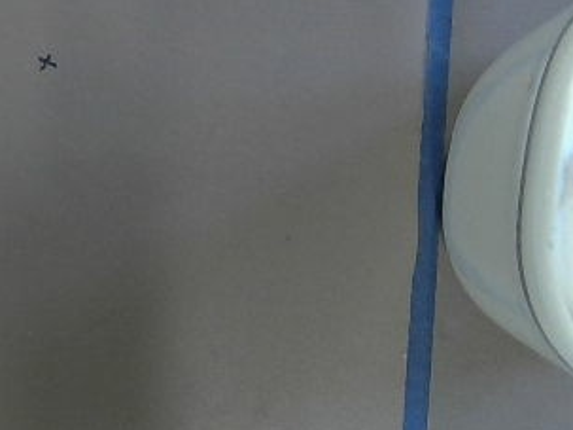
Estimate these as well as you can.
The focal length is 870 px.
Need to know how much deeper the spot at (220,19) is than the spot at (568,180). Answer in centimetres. 12.4 centimetres
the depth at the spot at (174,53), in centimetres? 37.3 centimetres
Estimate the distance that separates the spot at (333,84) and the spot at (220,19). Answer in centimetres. 5.6 centimetres
